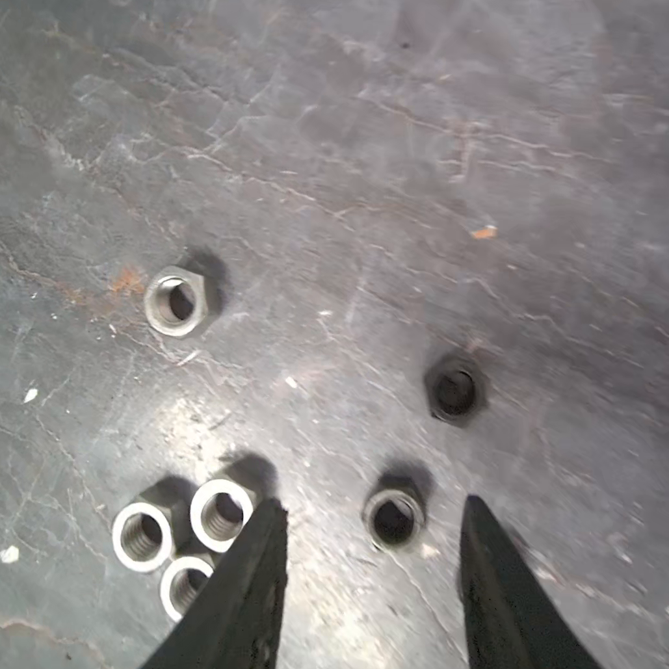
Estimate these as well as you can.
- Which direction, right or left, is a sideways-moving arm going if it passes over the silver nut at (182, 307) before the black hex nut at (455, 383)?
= right
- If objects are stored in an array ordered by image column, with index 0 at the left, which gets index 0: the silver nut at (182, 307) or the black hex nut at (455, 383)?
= the silver nut
